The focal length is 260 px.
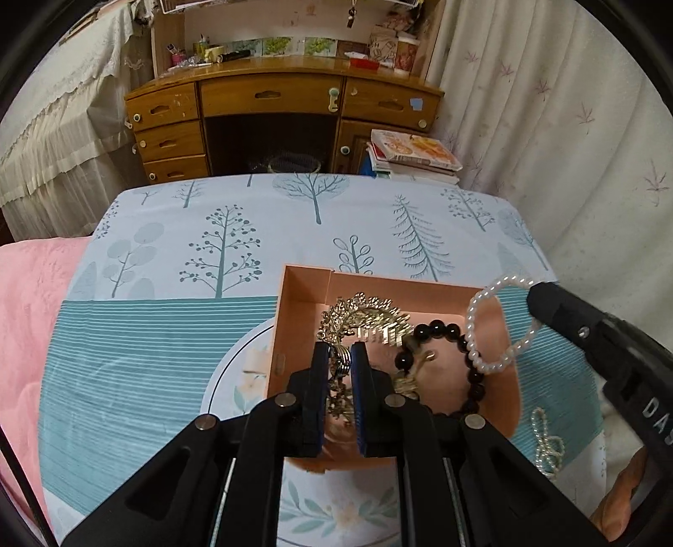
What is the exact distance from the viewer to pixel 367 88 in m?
0.665

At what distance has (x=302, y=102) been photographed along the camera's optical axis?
0.707m

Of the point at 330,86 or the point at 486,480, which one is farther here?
the point at 330,86

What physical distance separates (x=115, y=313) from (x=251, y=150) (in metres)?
1.173

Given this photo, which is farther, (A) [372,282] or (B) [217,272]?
(B) [217,272]

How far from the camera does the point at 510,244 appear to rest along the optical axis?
1.000 feet

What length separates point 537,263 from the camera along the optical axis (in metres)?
0.291

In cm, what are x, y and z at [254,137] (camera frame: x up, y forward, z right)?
(71.3, 105.7, -38.7)

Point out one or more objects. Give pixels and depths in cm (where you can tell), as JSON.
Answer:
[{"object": "pearl bracelet", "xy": [496, 324]}, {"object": "black bead bracelet", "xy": [446, 333]}, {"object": "pink tray", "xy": [301, 294], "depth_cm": 20.1}, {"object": "tree-patterned tabletop", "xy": [168, 303], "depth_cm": 20.2}, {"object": "gold hair comb", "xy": [364, 319], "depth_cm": 13.7}]

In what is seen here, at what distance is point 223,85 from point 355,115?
0.472 metres

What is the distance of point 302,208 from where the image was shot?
287 millimetres

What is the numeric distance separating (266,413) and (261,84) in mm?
926

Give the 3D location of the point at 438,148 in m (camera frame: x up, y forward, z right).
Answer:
(0.428, 0.683, 0.325)

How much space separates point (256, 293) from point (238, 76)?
2.712 ft

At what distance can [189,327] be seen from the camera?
194 mm

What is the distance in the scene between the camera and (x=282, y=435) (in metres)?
0.066

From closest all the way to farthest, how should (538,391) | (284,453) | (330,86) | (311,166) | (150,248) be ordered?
1. (284,453)
2. (538,391)
3. (150,248)
4. (330,86)
5. (311,166)

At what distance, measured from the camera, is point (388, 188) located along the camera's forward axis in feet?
1.087
